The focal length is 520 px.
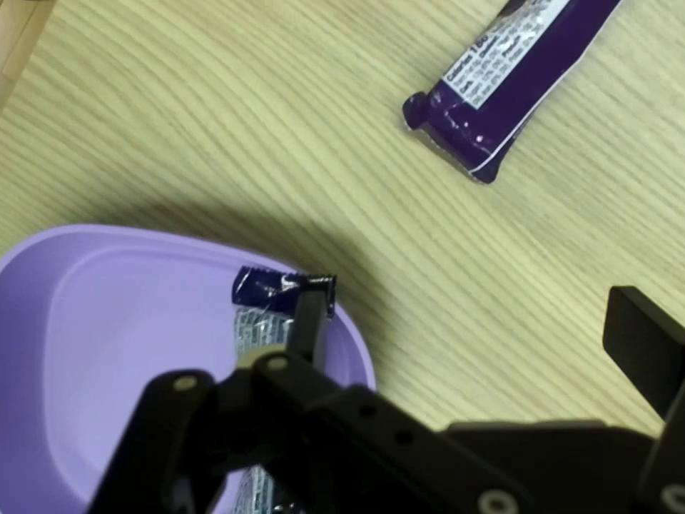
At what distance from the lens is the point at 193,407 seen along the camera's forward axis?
9.9cm

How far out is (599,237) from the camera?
214 mm

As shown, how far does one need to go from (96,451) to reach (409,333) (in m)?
0.177

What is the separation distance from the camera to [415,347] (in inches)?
9.43

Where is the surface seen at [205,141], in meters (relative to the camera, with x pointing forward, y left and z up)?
(0.234, 0.061, 0.051)

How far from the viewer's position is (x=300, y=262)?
0.786 ft

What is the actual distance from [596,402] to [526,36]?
6.32 inches

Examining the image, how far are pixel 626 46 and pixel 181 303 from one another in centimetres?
22.1

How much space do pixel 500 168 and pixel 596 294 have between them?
2.72 inches

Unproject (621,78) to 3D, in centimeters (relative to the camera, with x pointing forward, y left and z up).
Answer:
(20.0, -11.0, 7.0)

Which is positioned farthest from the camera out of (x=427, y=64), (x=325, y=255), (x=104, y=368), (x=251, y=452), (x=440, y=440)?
(x=104, y=368)

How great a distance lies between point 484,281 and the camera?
22.7 cm

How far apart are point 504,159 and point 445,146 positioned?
29 mm

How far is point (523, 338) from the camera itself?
0.230 metres

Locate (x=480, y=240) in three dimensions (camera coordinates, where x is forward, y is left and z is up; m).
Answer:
(0.223, -0.060, 0.007)

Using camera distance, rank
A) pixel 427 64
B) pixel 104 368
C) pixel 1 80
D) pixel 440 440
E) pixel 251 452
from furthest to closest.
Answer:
pixel 1 80 → pixel 104 368 → pixel 427 64 → pixel 251 452 → pixel 440 440

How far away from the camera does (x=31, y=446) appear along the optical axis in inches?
10.85

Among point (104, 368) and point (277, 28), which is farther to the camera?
point (104, 368)

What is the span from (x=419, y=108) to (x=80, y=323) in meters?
0.194

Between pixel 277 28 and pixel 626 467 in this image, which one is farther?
pixel 277 28

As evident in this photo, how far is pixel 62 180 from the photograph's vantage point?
0.820ft

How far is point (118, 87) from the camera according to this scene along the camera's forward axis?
0.235m

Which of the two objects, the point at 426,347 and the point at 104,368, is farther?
the point at 104,368
